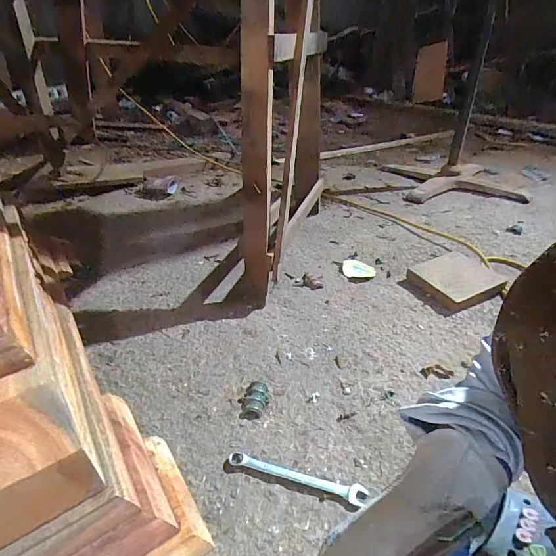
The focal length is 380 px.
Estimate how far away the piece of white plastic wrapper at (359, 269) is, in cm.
91.2
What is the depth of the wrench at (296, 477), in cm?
48.8
